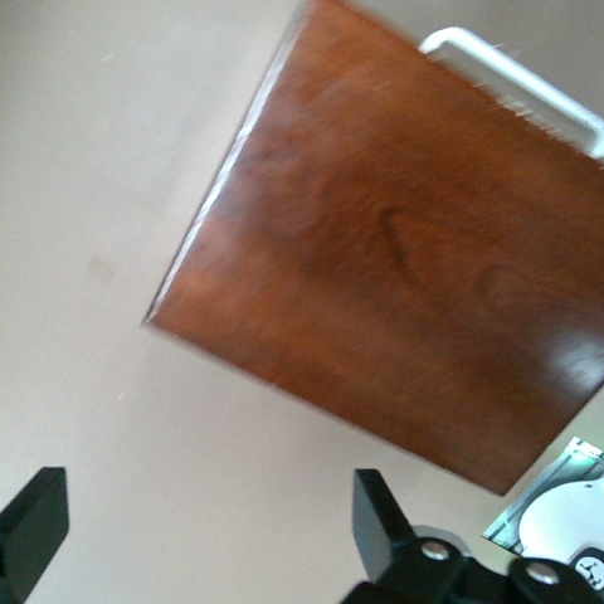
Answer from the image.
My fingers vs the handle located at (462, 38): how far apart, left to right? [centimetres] right by 17.4
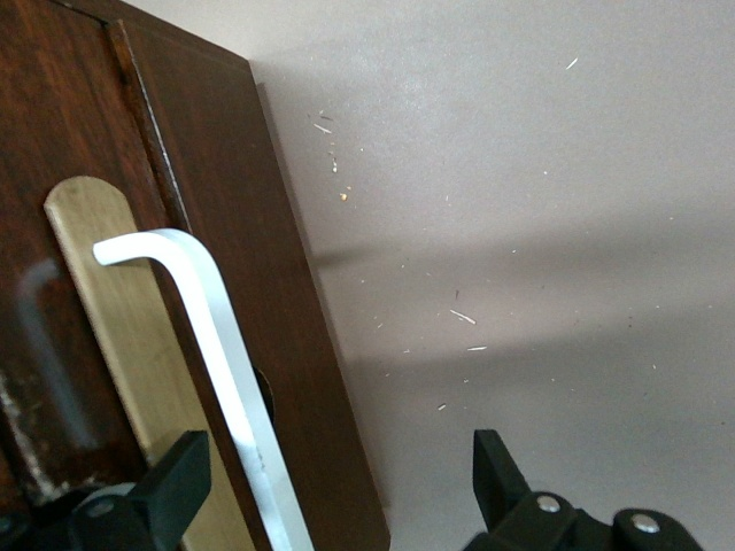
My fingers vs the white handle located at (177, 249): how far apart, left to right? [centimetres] left by 4.8
